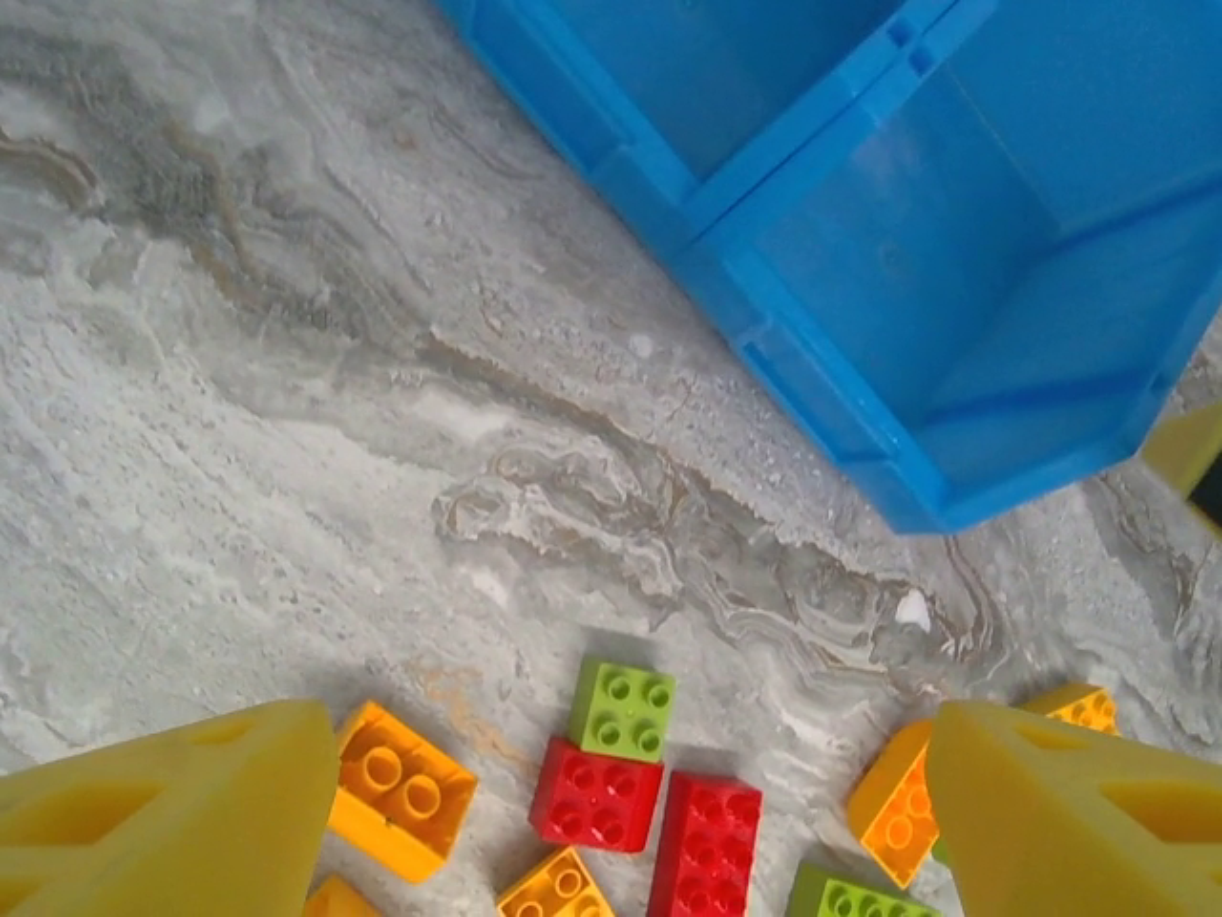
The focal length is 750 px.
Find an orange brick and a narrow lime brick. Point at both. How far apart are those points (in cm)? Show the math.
Orange brick: at (405, 793), depth ≈ 23.5 cm
Narrow lime brick: at (621, 705), depth ≈ 27.3 cm
Gap in the image plane ≈ 7.0 cm
Depth gap = 27.3 - 23.5 = 3.8 cm
Total distance = sqrt(gap in the image plane^2 + depth gap^2) = sqrt(7.0^2 + 3.8^2) = 8.0 cm
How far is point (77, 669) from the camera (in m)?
0.229
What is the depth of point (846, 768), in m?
0.328
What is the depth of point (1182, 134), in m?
0.362
